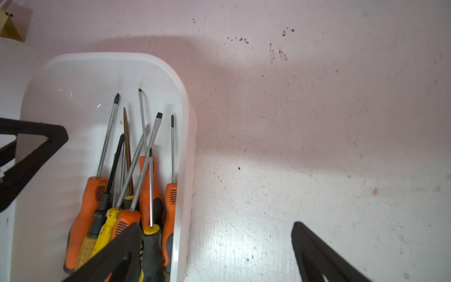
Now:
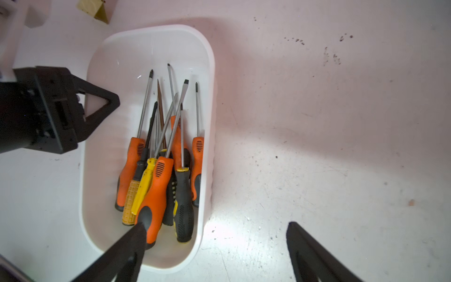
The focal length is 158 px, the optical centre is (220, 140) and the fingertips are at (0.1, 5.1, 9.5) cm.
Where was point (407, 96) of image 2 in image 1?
[354, 85]
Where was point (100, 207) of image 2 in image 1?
[41, 271]
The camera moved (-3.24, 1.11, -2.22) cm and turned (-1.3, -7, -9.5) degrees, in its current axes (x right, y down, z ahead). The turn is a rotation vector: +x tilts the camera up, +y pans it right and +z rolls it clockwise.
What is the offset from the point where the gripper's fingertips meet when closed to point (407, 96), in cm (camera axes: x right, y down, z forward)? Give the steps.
Match in image 1: (354, 85)
Lens distortion: small
Without the rotation = (354, 85) rotated by (1.3, 7, 9.5) degrees = (401, 101)
Disparity in x = 401 - 407 = -6 px, too small to triangulate
Depth by eye ≈ 16.7 cm
Right of the camera ≈ 19.9 cm
Down from the camera ≈ -4.3 cm
From the fingertips = (right, down, depth) - fingertips = (19.9, -4.3, 16.7) - (0.1, 5.1, 9.5) = (19.8, -9.4, 7.2) cm
Would the fingertips close on that exact spot? no
